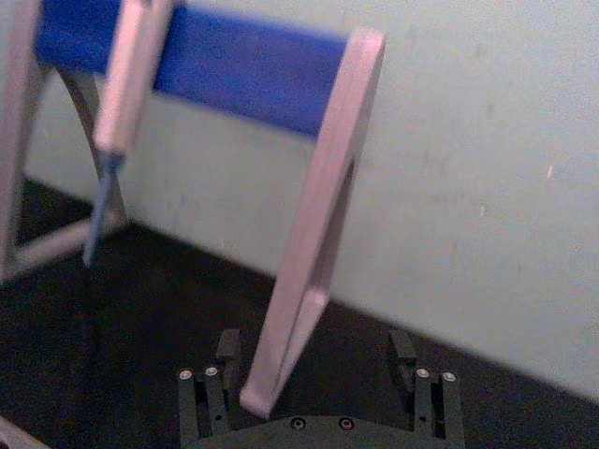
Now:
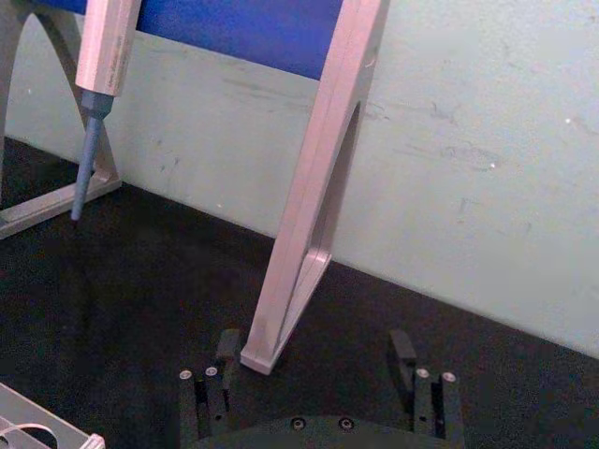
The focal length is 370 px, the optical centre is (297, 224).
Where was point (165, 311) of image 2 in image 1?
[168, 349]
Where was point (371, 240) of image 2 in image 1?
[368, 279]
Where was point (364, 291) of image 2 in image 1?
[362, 329]
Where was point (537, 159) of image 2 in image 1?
[524, 203]
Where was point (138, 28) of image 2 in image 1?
[153, 86]
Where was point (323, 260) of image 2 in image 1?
[322, 297]
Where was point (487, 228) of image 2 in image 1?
[480, 268]
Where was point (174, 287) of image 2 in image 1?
[177, 324]
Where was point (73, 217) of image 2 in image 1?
[85, 257]
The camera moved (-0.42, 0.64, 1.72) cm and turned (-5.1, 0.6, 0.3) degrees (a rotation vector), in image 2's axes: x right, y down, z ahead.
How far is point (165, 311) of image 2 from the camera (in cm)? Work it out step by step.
Match in image 1: (168, 349)
Lens distortion: small
Corrected for the turn = (168, 349) rotated by (5.1, -0.6, -0.3) degrees = (168, 314)
Disparity in x = 168 - 165 = 3 px, too small to triangulate
Depth by eye ≈ 30.8 cm
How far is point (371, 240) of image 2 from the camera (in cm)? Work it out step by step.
Match in image 1: (368, 279)
Lens distortion: small
Corrected for the turn = (368, 279) rotated by (5.1, -0.6, -0.3) degrees = (364, 245)
Disparity in x = 364 - 371 = -7 px, too small to triangulate
Depth by eye ≈ 39.4 cm
